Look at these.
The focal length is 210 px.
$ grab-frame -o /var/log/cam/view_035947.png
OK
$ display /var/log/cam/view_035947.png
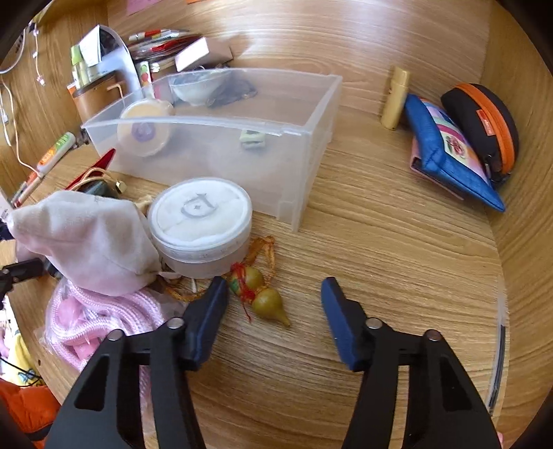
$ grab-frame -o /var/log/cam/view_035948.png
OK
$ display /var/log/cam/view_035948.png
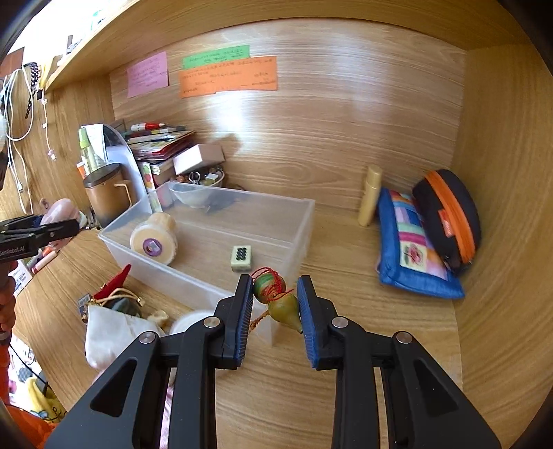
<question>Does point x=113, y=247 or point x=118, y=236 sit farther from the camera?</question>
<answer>point x=118, y=236</answer>
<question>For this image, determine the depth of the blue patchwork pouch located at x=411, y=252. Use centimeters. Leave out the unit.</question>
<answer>20.7</answer>
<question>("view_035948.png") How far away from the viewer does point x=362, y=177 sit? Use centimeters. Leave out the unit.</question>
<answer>34.4</answer>
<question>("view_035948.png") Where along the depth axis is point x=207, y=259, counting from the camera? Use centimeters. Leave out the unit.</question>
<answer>29.3</answer>
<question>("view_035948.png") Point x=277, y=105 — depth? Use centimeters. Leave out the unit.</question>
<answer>31.8</answer>
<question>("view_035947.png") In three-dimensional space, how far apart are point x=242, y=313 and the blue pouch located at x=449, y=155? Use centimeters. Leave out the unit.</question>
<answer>21.7</answer>
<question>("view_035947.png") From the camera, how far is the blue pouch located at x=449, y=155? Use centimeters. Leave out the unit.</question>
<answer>13.9</answer>
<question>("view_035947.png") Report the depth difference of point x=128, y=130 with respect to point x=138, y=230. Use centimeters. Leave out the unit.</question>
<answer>4.6</answer>
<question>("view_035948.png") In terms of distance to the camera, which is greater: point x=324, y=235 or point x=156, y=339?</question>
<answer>point x=324, y=235</answer>
